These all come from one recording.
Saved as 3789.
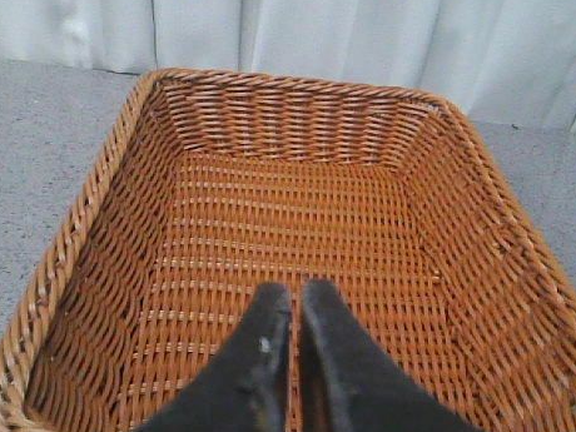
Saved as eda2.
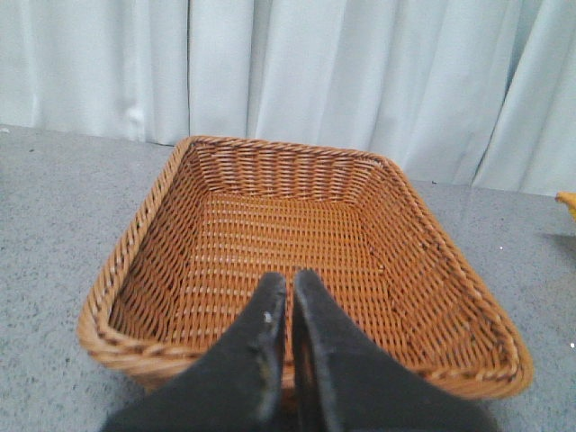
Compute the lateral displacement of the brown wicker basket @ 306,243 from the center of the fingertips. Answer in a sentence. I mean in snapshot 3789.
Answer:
The left-right offset of the brown wicker basket @ 306,243 with respect to the end effector is 1.2 cm right.
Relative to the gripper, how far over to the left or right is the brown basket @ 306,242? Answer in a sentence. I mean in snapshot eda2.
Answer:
The horizontal offset in the image from the tool tip to the brown basket @ 306,242 is 2.1 cm right.
